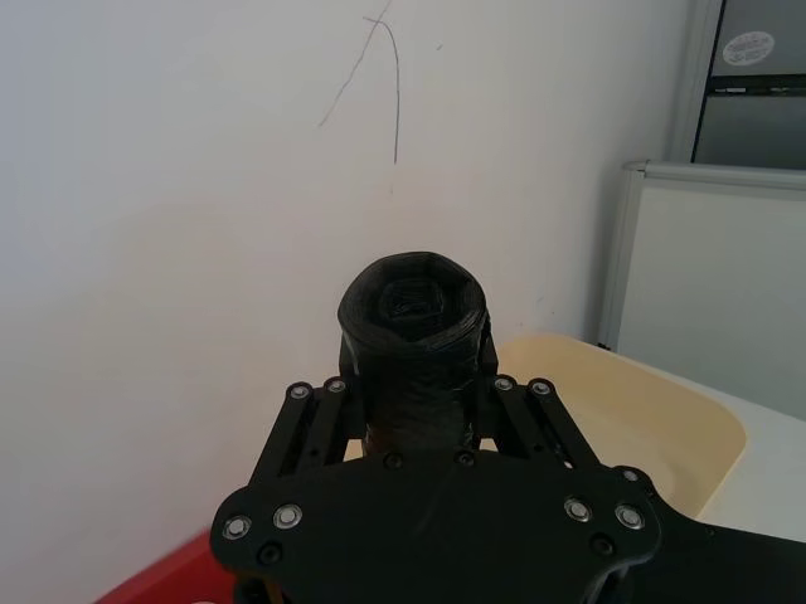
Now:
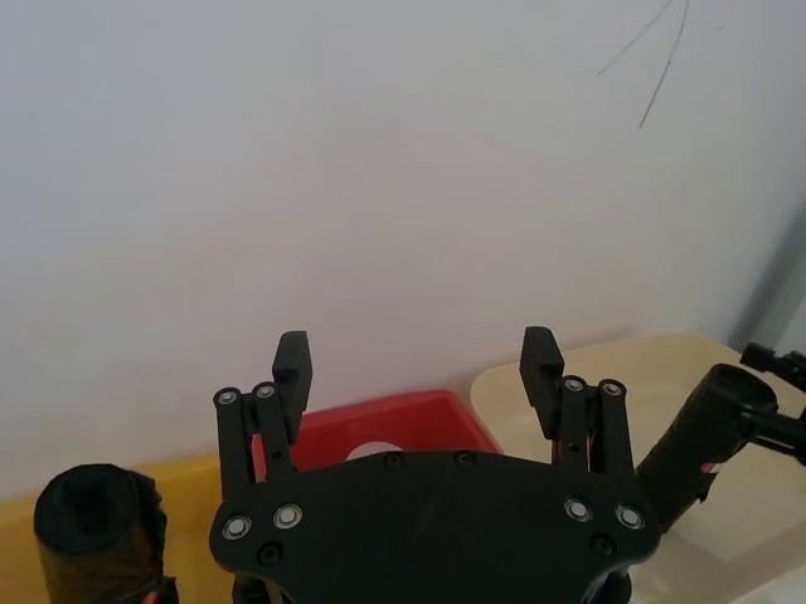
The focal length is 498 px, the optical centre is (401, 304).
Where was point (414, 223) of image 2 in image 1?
[139, 341]
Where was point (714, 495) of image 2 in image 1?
hidden
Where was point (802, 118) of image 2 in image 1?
[562, 103]
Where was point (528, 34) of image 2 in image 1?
[201, 102]
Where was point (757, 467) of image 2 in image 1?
[614, 447]
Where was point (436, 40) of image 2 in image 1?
[67, 141]
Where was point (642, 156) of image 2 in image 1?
[408, 182]
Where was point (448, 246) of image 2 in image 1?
[201, 347]
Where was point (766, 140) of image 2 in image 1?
[535, 130]
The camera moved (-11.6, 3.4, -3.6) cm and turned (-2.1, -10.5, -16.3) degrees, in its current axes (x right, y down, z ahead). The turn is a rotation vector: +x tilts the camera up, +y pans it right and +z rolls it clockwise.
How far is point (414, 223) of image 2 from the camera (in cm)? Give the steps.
Same point in image 1: (139, 341)
Lens distortion: small
With the camera's turn undone = (139, 341) rotated by (2.1, 10.5, 16.3) degrees = (248, 264)
Parallax in x = 248 - 414 = -166 px
Pixels from centre = 248 - 401 = -153 px
Depth = (focal length * move right - pixels from centre * move ahead) / parallax = (498 * (-11.6) - (-153) * (-3.6)) / (-166) = (-5776.8 - 550.8) / (-166) = -6327.6 / (-166) = 38.1 cm
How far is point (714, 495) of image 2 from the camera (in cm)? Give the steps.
Same point in image 1: hidden, so can't triangulate
Estimated depth: about 50.9 cm
